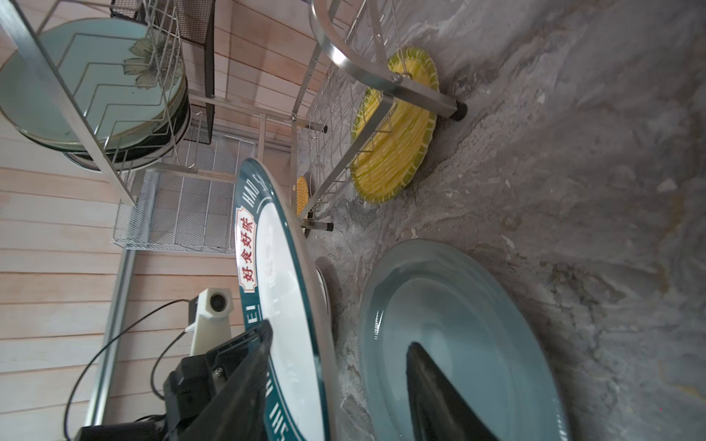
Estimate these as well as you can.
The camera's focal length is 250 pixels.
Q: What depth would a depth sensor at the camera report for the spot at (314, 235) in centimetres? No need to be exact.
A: 59 cm
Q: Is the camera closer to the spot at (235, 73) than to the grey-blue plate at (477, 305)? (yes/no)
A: No
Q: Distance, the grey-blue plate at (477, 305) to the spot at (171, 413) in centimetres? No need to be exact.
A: 27 cm
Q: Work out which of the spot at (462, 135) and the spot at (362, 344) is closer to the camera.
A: The spot at (462, 135)
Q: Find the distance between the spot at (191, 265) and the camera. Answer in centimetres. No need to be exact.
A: 75 cm
